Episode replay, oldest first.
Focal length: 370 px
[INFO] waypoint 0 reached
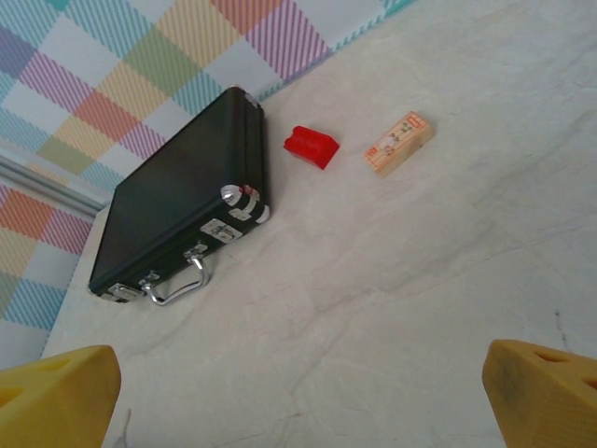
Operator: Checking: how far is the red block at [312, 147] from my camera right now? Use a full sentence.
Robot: Relative to the camera, the red block at [312, 147] sits at a depth of 390 mm.
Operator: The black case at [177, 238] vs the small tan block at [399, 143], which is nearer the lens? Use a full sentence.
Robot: Between the small tan block at [399, 143] and the black case at [177, 238], the nearer to the camera turns out to be the small tan block.
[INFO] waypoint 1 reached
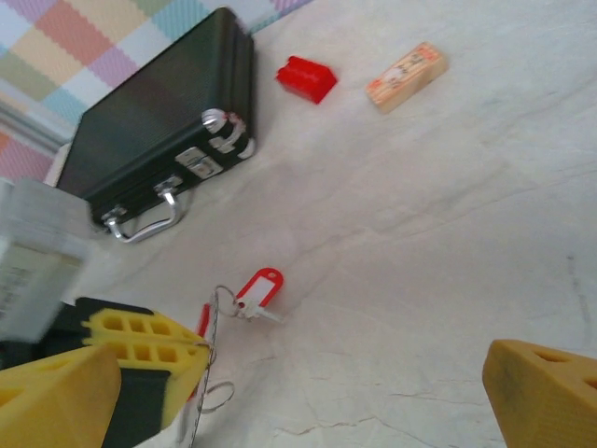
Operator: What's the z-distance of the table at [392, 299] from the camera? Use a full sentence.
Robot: The z-distance from the camera to the table at [392, 299] is 232 mm.
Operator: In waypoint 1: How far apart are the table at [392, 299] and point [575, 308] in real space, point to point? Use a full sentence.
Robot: The actual distance between the table at [392, 299] and point [575, 308] is close to 93 mm.
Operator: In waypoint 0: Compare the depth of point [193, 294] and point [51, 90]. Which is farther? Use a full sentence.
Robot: Depth comparison of point [193, 294] and point [51, 90]: the farther is point [51, 90].
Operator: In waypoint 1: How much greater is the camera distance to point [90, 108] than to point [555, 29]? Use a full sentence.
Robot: Point [90, 108] is farther from the camera than point [555, 29] by 289 mm.
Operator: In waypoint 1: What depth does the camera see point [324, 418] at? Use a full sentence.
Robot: Point [324, 418] is at a depth of 223 mm.
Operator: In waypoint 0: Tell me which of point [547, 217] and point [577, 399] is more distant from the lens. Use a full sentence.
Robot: Comparing point [547, 217] with point [577, 399], the object at greater depth is point [547, 217].
